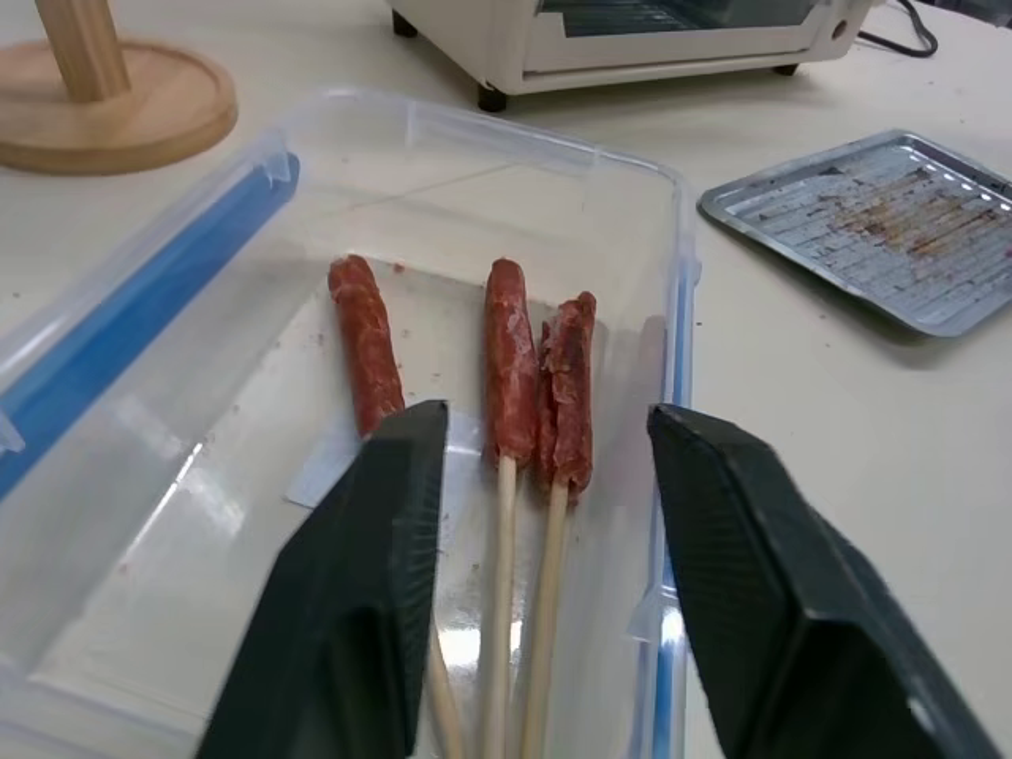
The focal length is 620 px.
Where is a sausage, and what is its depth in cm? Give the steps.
Pixel: (377, 394)
Edges: (344, 348), (389, 339)
Size in the image = sqrt((389 - 344)**2 + (348 - 339)**2) = 46 px
True size ~ 1.5 cm
Depth = focal length * true size / size in the image = 620 * 1.5 / 46 = 20.2 cm
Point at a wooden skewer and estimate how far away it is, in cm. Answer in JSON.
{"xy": [546, 609], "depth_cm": 15.6}
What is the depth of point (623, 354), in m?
0.234
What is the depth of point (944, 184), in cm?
37.9
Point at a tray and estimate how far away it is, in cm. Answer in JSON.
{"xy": [894, 217], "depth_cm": 33.2}
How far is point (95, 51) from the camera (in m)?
0.288
